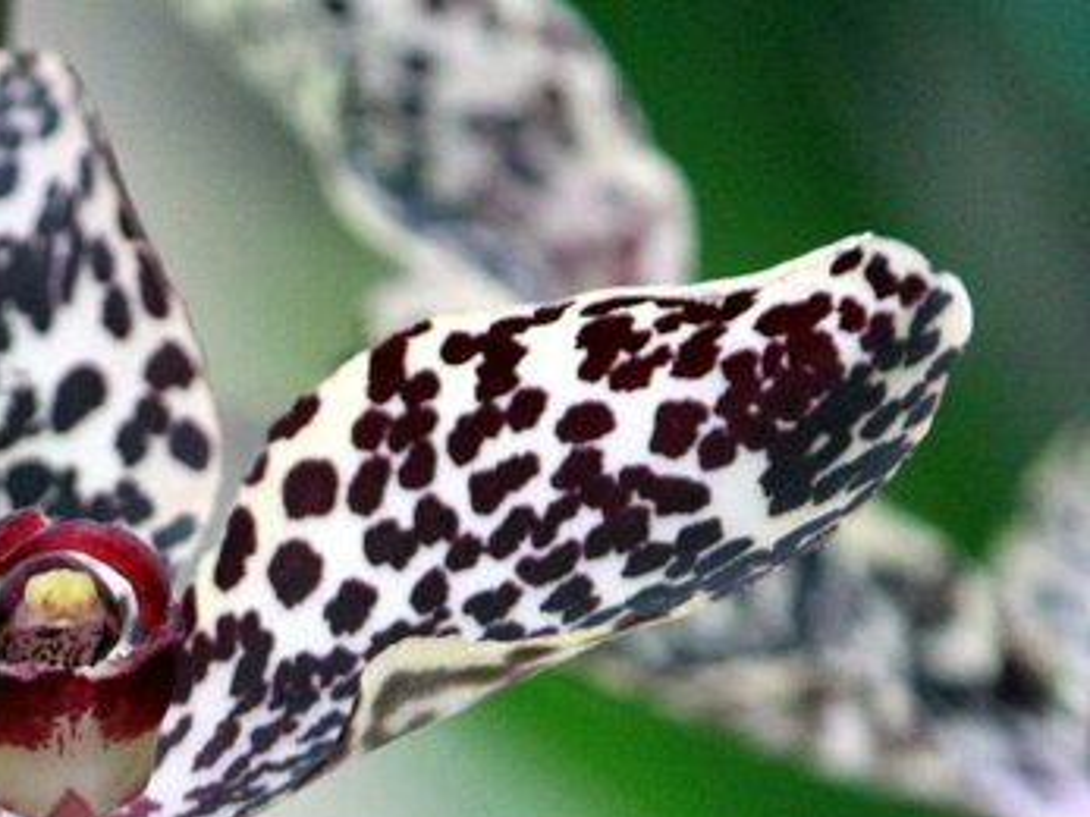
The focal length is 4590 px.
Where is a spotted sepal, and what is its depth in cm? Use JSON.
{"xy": [532, 501], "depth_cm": 20.2}
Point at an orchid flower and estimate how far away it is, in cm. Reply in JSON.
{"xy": [86, 708], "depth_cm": 20.4}
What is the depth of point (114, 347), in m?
0.228
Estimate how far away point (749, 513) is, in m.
0.198
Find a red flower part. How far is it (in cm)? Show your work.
Position in the image: (64, 661)
Edges: (45, 815), (67, 520)
Span in pixels = sqrt((67 - 45)**2 + (815 - 520)**2) = 296 px
True span ~ 1.3 cm
Distance from the camera = focal length * true span / span in pixels = 4590 * 1.3 / 296 = 20.2 cm
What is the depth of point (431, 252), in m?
0.255
